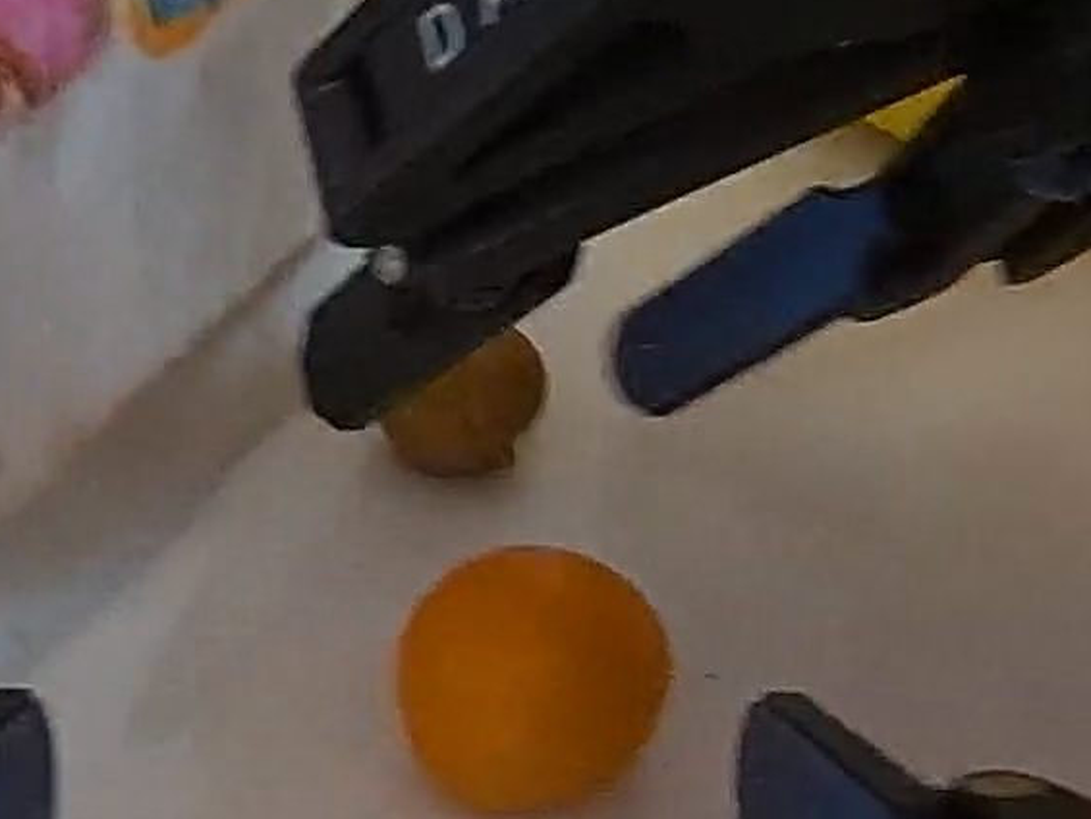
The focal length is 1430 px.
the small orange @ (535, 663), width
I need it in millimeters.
34 mm
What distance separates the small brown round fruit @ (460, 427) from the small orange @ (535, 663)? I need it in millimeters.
64 mm
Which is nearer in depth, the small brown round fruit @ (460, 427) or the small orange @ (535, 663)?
the small orange
